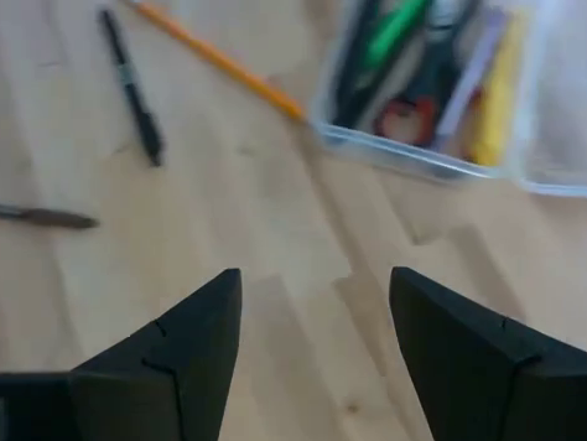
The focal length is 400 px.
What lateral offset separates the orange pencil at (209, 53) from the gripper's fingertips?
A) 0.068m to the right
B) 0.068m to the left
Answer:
B)
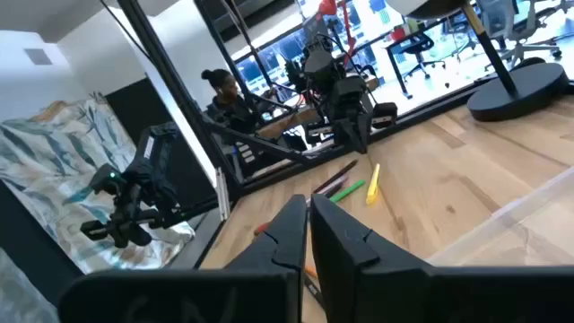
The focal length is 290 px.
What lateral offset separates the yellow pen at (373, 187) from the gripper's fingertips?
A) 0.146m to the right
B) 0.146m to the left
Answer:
A)
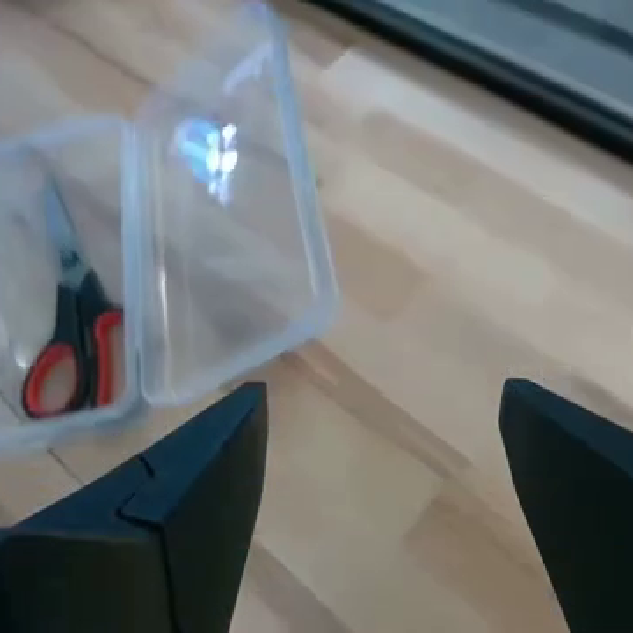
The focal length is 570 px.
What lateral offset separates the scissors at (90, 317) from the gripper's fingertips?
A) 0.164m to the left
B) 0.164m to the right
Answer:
A)
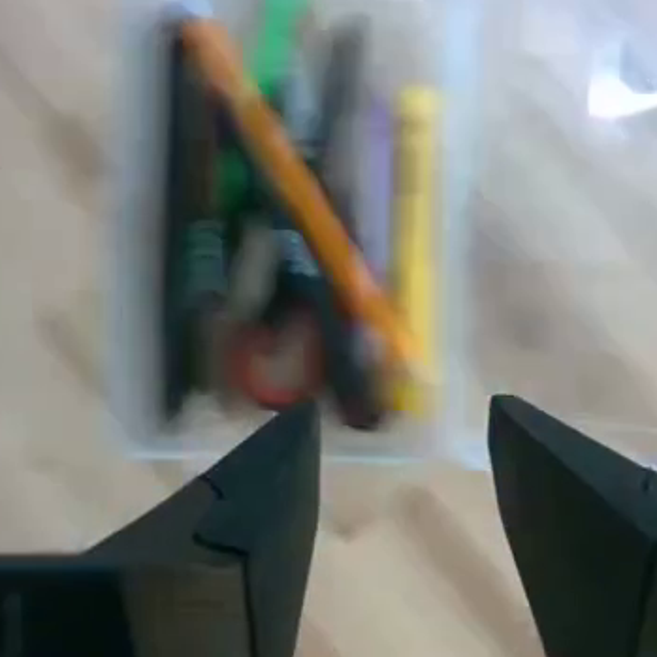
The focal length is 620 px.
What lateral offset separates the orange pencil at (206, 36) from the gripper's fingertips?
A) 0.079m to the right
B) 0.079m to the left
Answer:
B)
